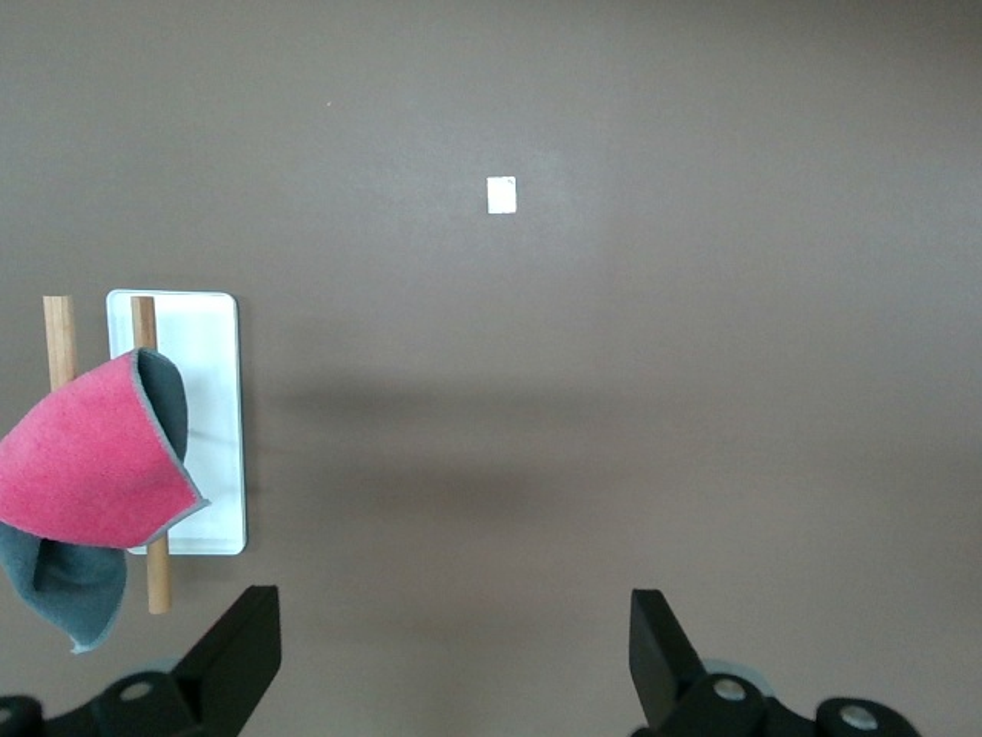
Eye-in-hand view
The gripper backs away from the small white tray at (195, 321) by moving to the right.
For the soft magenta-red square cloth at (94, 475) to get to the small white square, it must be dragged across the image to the right.
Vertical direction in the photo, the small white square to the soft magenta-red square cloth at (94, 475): down.
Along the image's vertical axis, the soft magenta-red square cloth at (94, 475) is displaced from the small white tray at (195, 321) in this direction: down.
